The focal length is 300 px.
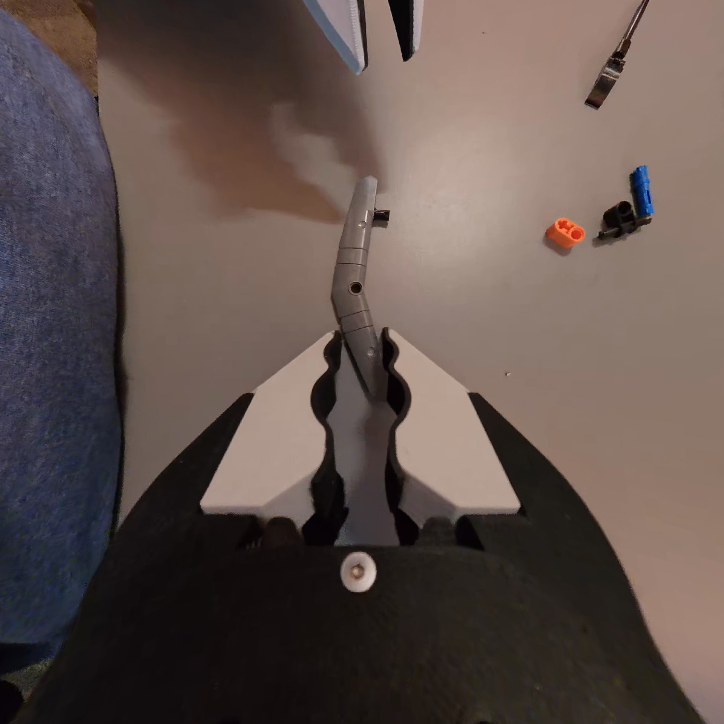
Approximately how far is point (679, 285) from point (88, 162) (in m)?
0.299

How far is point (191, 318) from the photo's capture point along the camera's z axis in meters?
0.161

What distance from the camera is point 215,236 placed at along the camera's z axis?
0.163 m

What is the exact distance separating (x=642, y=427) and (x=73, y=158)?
301mm

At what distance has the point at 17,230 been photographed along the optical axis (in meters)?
0.118

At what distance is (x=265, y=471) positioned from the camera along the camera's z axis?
0.070 meters

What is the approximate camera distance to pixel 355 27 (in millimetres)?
100

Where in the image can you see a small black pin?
(381, 214)

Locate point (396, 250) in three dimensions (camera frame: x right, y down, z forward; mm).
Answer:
(18, -58, 158)

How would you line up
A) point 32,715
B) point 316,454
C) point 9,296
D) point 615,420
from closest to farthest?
point 32,715 < point 316,454 < point 9,296 < point 615,420

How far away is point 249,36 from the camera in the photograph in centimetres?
16.6

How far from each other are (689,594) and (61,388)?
29.8cm

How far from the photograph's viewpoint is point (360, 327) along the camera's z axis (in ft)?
0.497

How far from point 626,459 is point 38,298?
273 millimetres

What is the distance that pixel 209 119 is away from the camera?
0.542ft

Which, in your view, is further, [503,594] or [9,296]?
[9,296]

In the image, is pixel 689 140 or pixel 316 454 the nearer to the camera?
pixel 316 454

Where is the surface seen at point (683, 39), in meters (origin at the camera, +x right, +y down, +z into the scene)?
(0.164, -0.165, 0.155)
